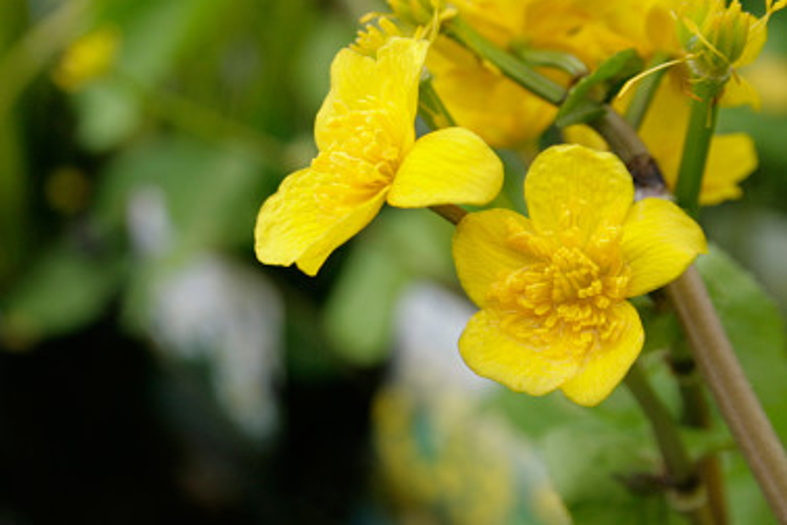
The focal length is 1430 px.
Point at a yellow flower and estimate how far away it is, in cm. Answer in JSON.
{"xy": [567, 276], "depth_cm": 21.9}
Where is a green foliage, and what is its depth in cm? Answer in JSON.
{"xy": [617, 509], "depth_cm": 25.2}
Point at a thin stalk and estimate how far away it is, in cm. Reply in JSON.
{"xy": [698, 517], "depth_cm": 25.1}
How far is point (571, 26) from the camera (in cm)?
23.8
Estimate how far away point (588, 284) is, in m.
0.219
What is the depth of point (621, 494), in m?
0.252
